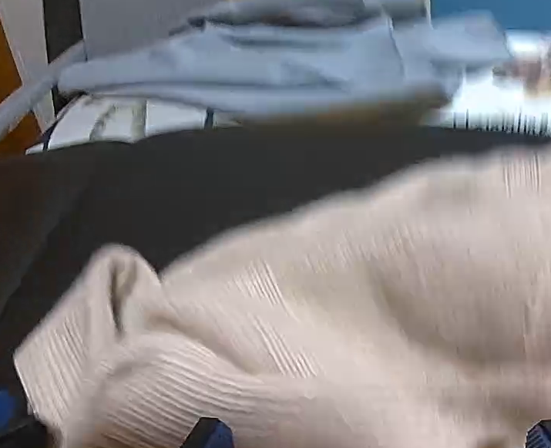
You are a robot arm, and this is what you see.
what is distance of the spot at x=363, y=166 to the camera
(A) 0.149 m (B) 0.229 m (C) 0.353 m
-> C
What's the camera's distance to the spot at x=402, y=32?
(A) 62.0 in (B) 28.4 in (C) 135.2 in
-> B
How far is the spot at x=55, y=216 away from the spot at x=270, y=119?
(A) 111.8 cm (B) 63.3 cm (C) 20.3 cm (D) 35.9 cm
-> D
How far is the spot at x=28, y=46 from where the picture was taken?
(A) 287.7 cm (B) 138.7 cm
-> B
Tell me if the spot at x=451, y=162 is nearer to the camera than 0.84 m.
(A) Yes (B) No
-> A
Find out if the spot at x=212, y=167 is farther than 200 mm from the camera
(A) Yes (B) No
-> A
